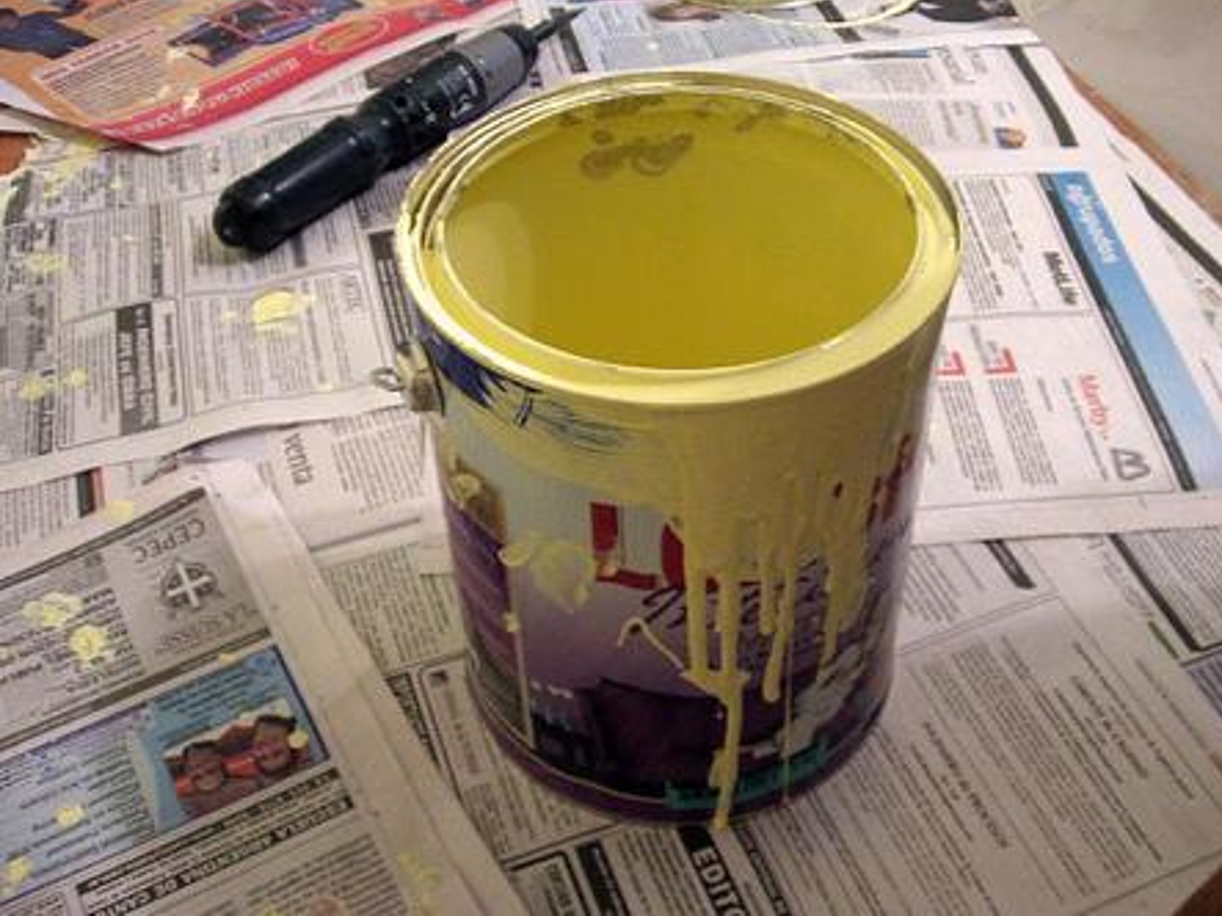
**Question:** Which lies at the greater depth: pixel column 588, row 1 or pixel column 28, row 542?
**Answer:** pixel column 588, row 1

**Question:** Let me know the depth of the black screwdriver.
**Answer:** roughly 44 inches

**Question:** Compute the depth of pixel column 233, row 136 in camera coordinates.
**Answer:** roughly 46 inches

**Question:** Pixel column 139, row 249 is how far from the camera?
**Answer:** roughly 44 inches

